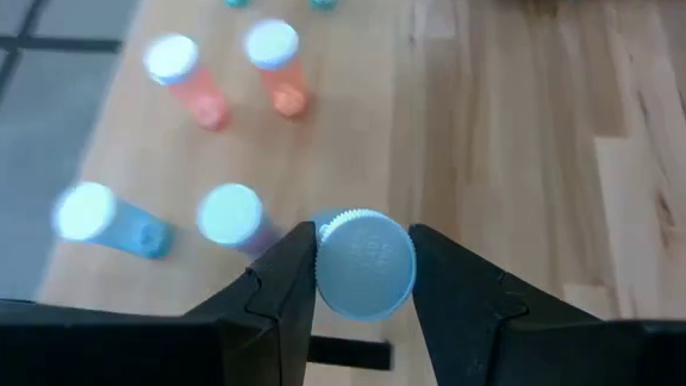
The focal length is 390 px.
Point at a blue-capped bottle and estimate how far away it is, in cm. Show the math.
Position in the image: (363, 262)
Opposite edges: (363, 208), (368, 319)
Span in pixels = √((368 − 363)² + (319 − 208)²) = 111 px
Real span ≈ 2.6 cm
Depth = focal length × real span ÷ span in pixels = 390 × 2.6 ÷ 111 = 9.1 cm
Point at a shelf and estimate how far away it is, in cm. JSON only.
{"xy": [343, 136], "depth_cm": 23.6}
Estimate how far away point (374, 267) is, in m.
0.092
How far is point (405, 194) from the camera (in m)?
0.370
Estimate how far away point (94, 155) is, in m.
0.245
